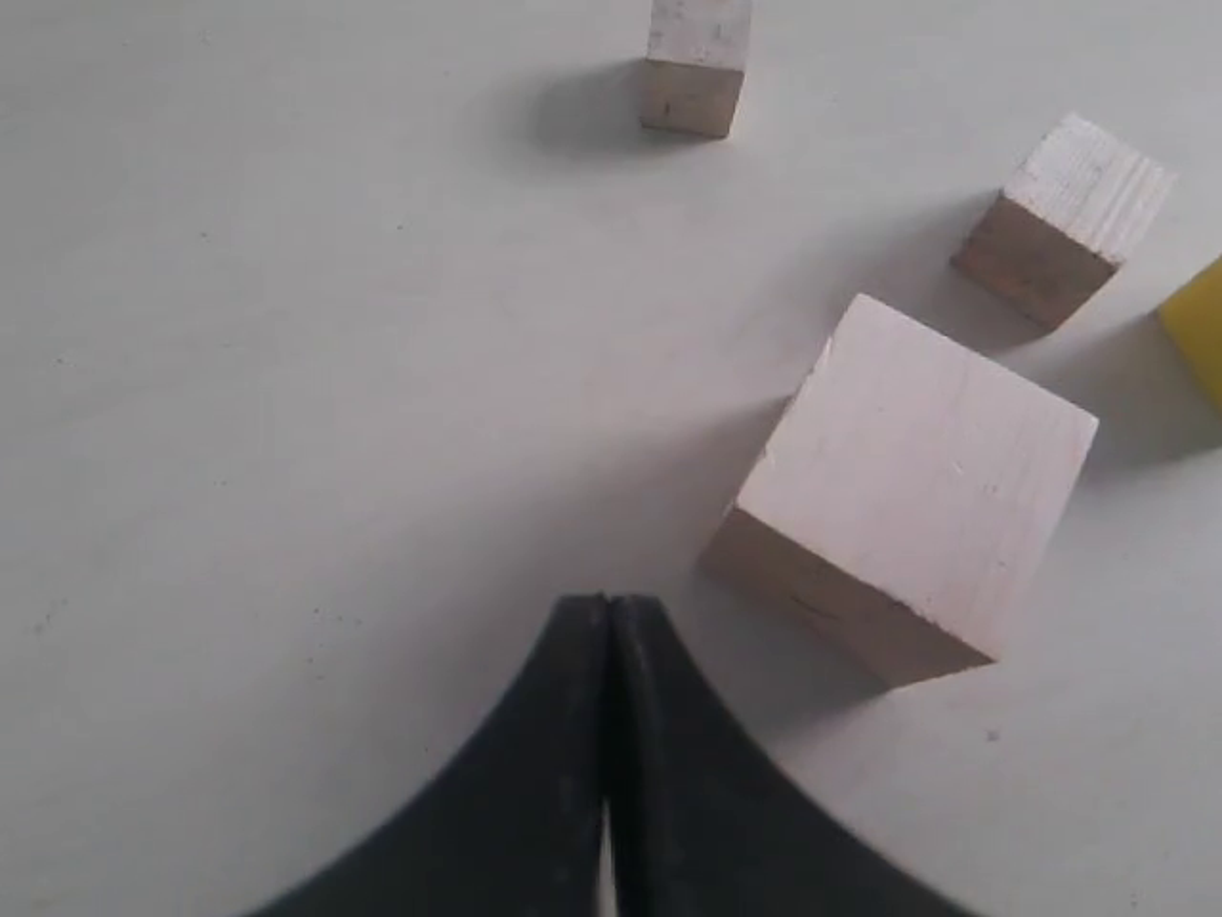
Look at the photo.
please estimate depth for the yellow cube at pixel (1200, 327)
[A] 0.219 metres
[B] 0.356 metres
B
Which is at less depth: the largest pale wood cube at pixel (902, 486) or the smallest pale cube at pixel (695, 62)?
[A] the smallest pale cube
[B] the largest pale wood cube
B
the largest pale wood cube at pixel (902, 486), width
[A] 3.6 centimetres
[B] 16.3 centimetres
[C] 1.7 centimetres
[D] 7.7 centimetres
D
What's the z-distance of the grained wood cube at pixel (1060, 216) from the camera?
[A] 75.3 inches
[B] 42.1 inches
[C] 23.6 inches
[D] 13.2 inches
D
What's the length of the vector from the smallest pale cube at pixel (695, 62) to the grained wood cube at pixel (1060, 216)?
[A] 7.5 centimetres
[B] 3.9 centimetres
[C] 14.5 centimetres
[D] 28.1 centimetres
C
